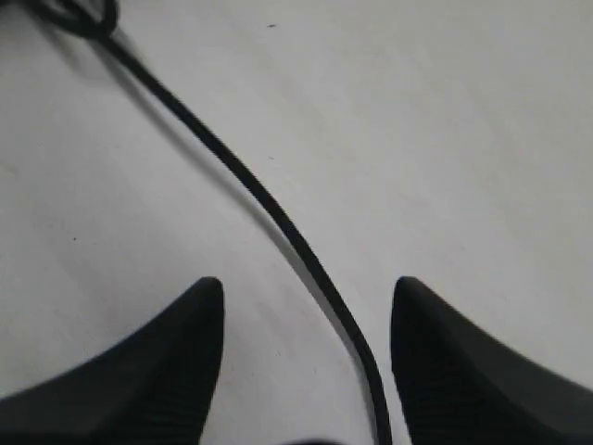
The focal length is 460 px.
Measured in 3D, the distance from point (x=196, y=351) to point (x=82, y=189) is 0.17m.
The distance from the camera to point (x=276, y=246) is 0.24m.
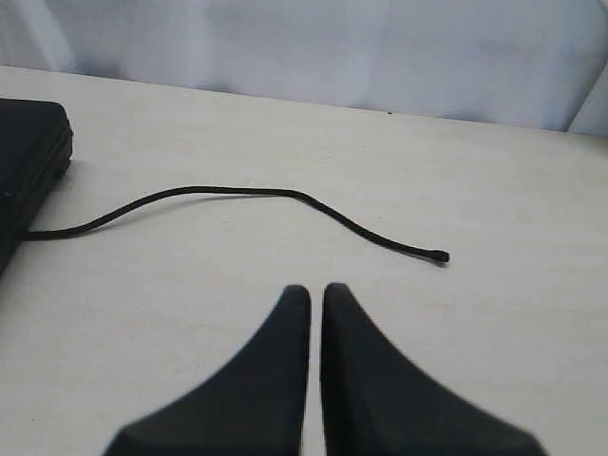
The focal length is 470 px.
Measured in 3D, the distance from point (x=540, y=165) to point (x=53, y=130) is 0.58m.
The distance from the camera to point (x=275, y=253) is 0.41m.
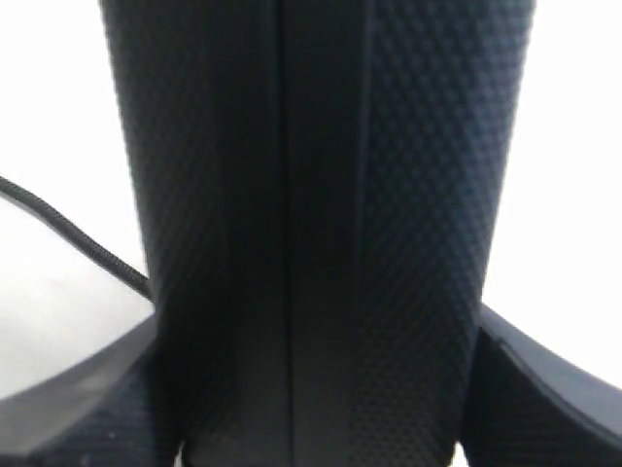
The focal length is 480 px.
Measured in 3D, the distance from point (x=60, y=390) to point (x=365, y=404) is 0.05m.
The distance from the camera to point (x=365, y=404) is 0.08m.
